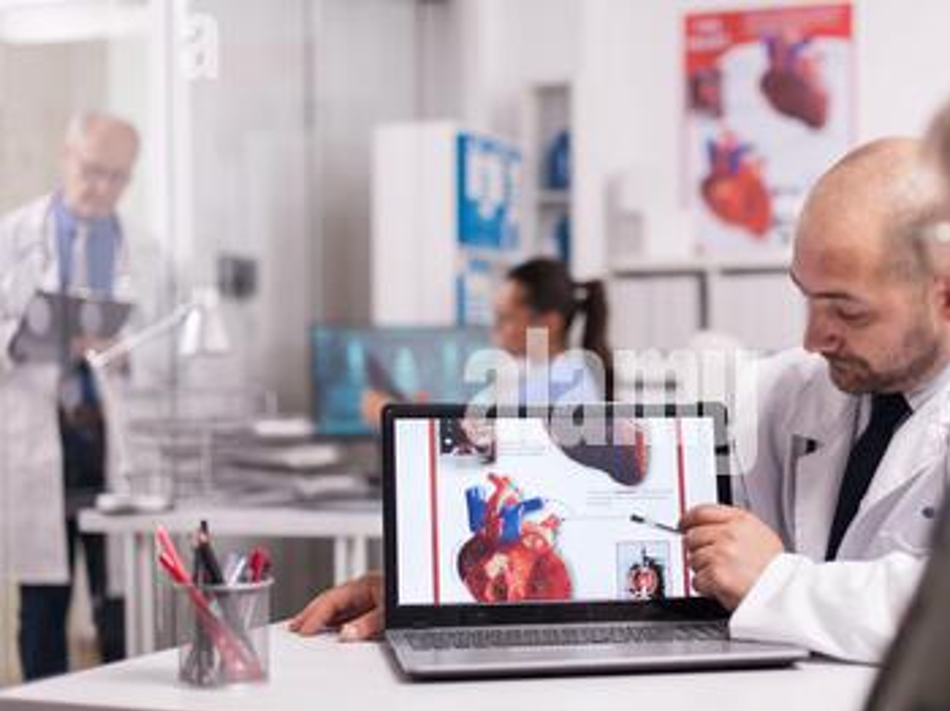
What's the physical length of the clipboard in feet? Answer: Looks like 0.8 feet.
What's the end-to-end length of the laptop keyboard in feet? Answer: I'd guess 1.1 feet.
